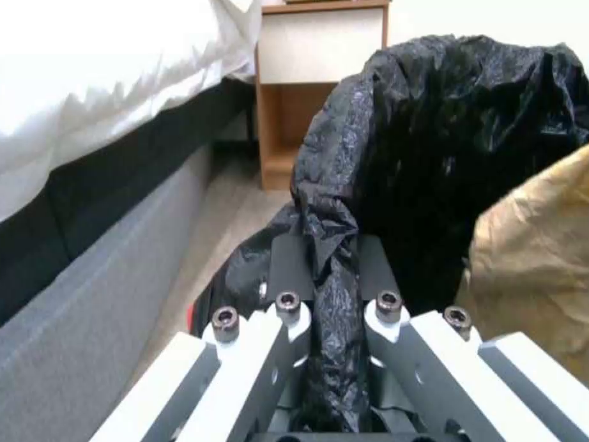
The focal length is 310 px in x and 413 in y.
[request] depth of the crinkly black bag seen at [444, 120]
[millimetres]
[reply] 164
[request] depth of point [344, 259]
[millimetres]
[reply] 102
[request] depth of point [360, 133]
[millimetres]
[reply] 123
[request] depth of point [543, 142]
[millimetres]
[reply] 172
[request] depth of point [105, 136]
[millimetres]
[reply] 433
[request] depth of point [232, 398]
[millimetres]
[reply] 65
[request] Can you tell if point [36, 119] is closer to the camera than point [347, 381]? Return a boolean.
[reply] False
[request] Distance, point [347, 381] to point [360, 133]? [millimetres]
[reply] 71
